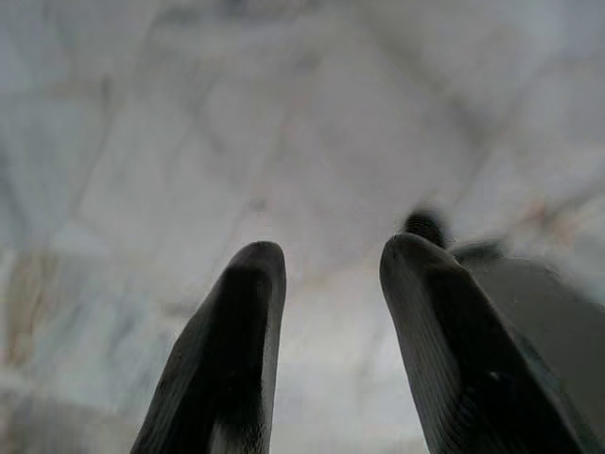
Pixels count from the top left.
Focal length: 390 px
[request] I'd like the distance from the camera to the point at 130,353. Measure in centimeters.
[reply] 80.6 cm.
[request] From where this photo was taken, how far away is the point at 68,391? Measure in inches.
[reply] 33.5 in.
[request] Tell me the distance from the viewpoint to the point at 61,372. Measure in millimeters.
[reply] 849 mm.
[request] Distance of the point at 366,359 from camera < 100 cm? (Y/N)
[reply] Y.
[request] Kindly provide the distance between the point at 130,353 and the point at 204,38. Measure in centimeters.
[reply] 66.5 cm.
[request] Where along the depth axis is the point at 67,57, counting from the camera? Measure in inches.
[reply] 31.8 in.
